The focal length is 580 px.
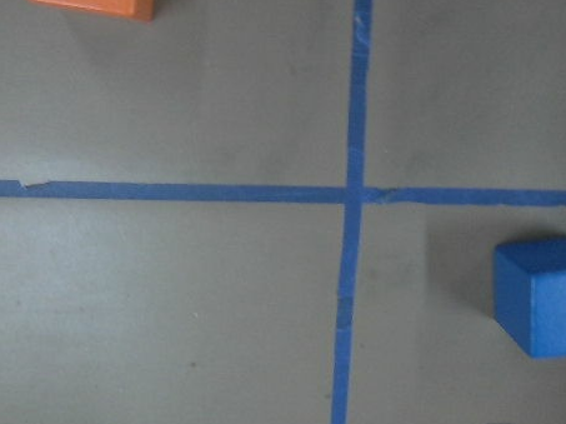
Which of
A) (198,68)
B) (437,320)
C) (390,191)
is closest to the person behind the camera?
(198,68)

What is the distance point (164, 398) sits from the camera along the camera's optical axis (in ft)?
1.194

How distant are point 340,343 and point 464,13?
20.2cm

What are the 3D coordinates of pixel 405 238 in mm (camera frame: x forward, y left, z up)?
(347, -72, -16)

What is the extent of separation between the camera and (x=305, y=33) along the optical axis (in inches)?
12.43

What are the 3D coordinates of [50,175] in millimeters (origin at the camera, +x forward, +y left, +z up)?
(326, 132, 21)

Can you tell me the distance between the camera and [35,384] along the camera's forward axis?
0.357m

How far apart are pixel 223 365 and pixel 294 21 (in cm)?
20.8

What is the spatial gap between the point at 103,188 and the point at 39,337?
10.4 centimetres

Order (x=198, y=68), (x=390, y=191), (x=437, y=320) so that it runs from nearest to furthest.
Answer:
(x=198, y=68) → (x=390, y=191) → (x=437, y=320)

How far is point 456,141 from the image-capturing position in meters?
0.335

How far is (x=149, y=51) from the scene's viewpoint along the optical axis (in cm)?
31.3

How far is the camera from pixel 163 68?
31.6 centimetres

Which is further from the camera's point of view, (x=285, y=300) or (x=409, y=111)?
(x=285, y=300)

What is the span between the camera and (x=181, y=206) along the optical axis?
1.098 feet

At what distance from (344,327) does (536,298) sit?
0.364ft

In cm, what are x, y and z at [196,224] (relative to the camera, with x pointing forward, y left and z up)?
(33.8, 5.0, -0.7)

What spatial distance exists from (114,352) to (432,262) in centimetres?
20.3

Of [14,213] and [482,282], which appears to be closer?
[14,213]

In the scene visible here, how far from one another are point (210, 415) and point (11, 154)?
0.657ft

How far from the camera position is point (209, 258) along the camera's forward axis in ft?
1.126

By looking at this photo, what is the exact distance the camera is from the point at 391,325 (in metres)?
0.361
